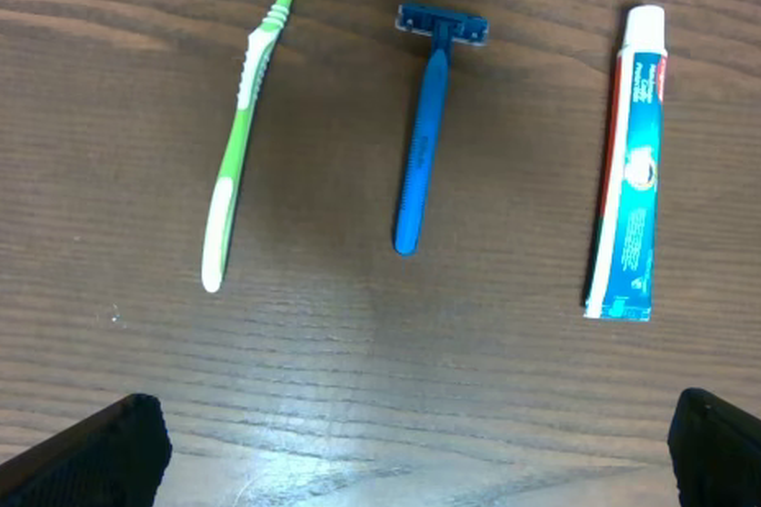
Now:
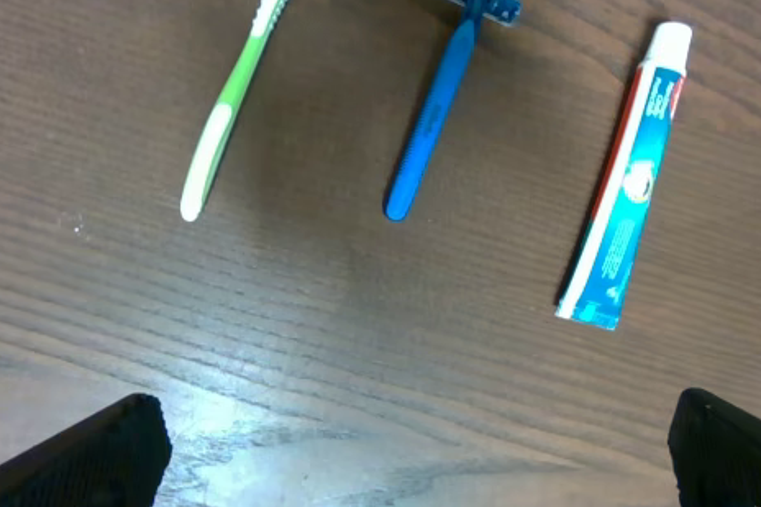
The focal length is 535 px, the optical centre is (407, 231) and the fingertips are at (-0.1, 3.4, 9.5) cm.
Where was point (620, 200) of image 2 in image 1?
[625, 191]
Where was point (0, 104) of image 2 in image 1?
[30, 218]
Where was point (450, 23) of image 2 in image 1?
[422, 55]
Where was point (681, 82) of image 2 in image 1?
[663, 62]
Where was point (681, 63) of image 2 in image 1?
[659, 43]
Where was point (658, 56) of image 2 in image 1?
[634, 42]
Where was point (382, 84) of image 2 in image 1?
[370, 126]
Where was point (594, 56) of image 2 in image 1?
[572, 55]
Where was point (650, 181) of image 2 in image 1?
[652, 166]
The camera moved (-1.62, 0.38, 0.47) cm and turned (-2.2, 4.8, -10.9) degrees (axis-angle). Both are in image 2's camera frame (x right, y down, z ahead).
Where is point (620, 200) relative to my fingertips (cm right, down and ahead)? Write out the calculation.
Match in image 1: (625, 191)
Lens distortion: small
With the camera's turn undone = (625, 191) rotated by (2.2, -4.8, 10.9) degrees = (580, 209)
Parallax in x = 580 - 620 = -40 px
Pixels from centre = 580 - 407 = 173 px
Depth = (focal length · move right - pixels from centre · move ahead) / parallax = (535 · (-1.62) - 173 · 0.47) / (-40) = (-866.7 - 81.31) / (-40) = -948.01 / (-40) = 23.7 cm
Right of the camera = (x - centre x) · depth / focal length = (620 - 407) · 23.7 / 535 = 9.4 cm
Down from the camera = (y - centre y) · depth / focal length = (200 - 231) · 23.7 / 535 = -1.4 cm
Offset = (right, down, depth) - fingertips = (9.4, -1.4, 23.7) - (-0.1, 3.4, 9.5) = (9.5, -4.8, 14.2) cm
Would the fingertips close on that exact spot? no
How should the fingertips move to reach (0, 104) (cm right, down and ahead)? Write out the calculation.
Match in image 1: (30, 218)
Lens distortion: small
With the camera's turn undone = (30, 218) rotated by (2.2, -4.8, 10.9) degrees = (-31, 115)
Parallax in x = -31 - 0 = -31 px
Pixels from centre = -31 - 407 = -438 px
Depth = (focal length · move right - pixels from centre · move ahead) / parallax = (535 · (-1.62) - (-438) · 0.47) / (-31) = (-866.7 - (-205.86)) / (-31) = -660.84 / (-31) = 21.3 cm
Right of the camera ≈ -16.4 cm
Down from the camera ≈ -5.2 cm
Offset = (right, down, depth) - fingertips = (-16.4, -5.2, 21.3) - (-0.1, 3.4, 9.5) = (-16.3, -8.6, 11.8) cm
Would the fingertips close on that exact spot? no
